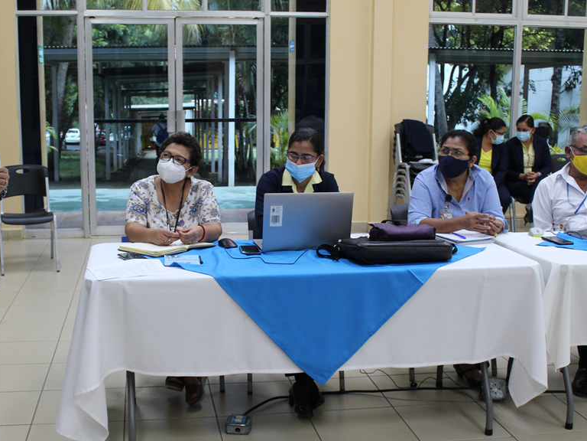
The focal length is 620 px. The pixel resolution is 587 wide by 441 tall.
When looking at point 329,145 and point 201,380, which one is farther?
point 329,145

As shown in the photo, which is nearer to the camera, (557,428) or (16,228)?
(557,428)

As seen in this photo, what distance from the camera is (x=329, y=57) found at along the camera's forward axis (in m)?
6.79

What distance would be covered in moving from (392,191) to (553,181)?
332cm

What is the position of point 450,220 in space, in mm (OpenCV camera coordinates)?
(796, 2, 3171)

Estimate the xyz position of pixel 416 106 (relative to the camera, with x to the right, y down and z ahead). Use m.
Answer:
(1.38, -1.27, 6.97)

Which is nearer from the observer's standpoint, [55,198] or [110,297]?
[110,297]

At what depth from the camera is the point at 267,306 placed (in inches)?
87.7

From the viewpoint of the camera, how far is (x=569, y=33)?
746 centimetres

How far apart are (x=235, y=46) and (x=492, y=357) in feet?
17.0

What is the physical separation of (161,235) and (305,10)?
475cm

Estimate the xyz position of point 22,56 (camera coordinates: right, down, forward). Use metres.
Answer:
(-2.84, -1.72, 6.34)

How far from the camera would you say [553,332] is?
254cm

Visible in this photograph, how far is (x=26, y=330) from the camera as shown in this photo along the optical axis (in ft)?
12.1

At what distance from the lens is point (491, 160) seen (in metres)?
6.37

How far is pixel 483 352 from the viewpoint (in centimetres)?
245

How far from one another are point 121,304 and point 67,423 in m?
0.45

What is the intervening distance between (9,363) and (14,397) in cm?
46

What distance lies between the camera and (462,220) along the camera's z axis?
3153 millimetres

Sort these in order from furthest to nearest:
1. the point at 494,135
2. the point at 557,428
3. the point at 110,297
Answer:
the point at 494,135
the point at 557,428
the point at 110,297

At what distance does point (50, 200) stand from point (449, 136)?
4.91m

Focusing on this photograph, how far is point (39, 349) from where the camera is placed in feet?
11.1

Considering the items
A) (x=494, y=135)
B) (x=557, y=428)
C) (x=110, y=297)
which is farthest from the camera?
(x=494, y=135)
